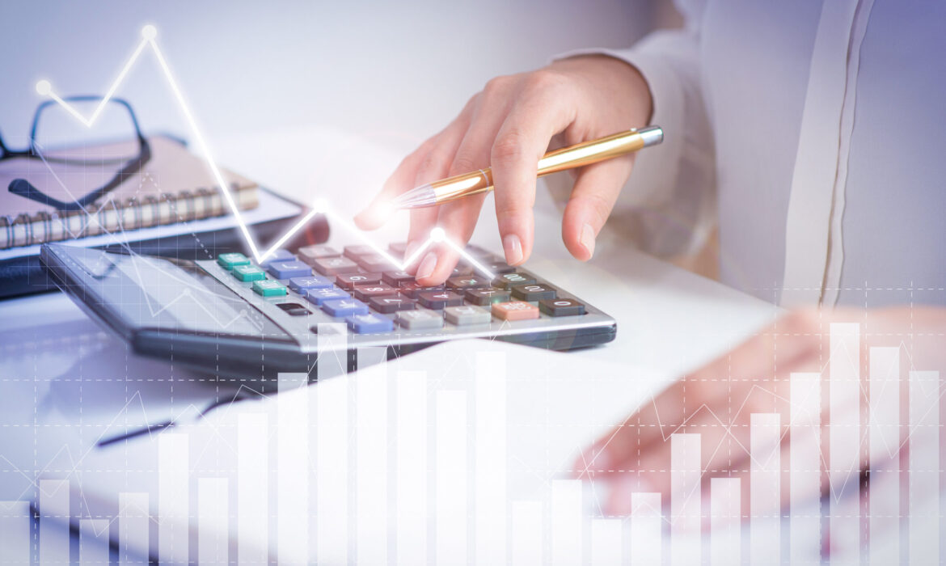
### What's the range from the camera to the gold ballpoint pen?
509 millimetres.

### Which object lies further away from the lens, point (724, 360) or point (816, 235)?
Point (816, 235) lies farther out.

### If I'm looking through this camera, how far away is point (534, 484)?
Looks like 378 millimetres.

